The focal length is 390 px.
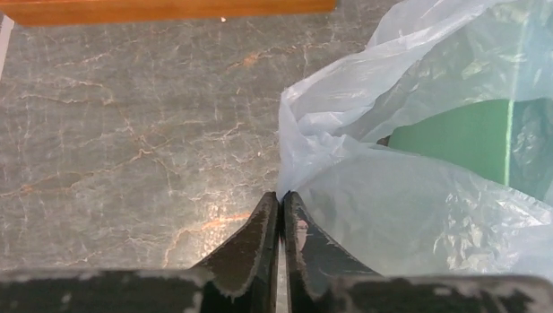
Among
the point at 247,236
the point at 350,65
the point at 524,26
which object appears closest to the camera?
the point at 247,236

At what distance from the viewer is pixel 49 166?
0.409 meters

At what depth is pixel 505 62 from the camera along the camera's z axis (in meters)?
0.186

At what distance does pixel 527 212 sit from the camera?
17.0 centimetres

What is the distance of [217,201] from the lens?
0.403 m

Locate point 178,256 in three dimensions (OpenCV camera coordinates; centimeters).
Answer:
(-9.9, 10.1, 39.5)

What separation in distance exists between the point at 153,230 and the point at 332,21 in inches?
11.67

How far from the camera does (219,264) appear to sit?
0.271 ft

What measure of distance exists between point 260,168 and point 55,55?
25.7 cm

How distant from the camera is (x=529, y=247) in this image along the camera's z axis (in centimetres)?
17.0

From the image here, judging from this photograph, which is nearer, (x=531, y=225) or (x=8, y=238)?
(x=531, y=225)

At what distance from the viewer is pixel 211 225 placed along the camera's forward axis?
15.73 inches

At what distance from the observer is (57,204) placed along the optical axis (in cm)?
40.3

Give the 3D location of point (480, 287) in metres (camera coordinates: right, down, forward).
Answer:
(0.017, 0.011, 0.032)

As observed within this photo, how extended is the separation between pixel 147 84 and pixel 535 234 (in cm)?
37.5

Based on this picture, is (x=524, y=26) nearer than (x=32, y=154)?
Yes

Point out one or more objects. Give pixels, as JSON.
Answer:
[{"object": "bag", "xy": [455, 206]}]

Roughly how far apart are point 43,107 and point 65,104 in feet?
0.079
